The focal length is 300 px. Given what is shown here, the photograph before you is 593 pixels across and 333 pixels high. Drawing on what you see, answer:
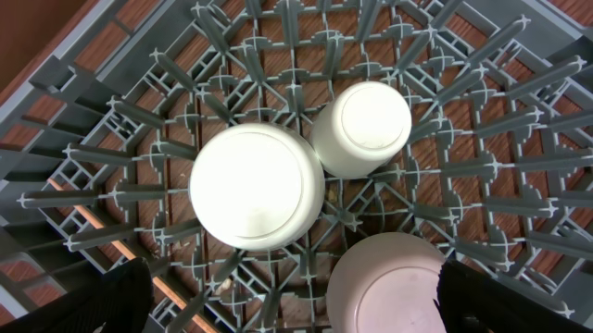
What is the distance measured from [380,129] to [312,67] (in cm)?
15.2

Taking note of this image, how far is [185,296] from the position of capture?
30.7 cm

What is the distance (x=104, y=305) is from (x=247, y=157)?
16.6 cm

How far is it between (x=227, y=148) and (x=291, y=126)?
105 mm

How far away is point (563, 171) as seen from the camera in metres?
0.297

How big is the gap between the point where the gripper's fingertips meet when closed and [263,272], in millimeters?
232

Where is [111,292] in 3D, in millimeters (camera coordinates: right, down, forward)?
(-46, 32, 75)

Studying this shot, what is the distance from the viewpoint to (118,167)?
0.330 meters

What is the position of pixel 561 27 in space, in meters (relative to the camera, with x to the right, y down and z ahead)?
(0.245, -0.126, 0.272)

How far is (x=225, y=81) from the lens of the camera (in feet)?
1.058

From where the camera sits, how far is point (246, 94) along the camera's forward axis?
32.1 cm

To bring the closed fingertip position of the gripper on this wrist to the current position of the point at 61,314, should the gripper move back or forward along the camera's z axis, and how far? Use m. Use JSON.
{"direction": "back", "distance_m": 0.034}

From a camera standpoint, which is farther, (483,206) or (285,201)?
(483,206)

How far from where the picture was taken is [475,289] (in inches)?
2.97

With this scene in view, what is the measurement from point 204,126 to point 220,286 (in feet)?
0.563

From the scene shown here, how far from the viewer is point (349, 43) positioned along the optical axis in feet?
1.080

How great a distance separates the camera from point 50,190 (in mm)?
321

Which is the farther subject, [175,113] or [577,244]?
[175,113]

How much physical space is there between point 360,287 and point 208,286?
169mm

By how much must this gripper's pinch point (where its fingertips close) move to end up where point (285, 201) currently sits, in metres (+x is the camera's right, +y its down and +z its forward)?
(-0.006, -0.007, 0.137)

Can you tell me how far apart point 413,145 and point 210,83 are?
228 millimetres

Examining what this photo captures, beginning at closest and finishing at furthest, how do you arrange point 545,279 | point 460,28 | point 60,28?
point 545,279, point 460,28, point 60,28

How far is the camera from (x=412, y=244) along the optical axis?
24.3 centimetres

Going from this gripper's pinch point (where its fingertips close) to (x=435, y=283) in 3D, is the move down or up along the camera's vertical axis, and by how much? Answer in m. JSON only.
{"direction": "down", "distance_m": 0.054}

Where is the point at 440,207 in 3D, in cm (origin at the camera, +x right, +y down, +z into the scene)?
(12.8, 3.7, 26.0)

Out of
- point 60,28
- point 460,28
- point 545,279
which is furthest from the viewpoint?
point 60,28
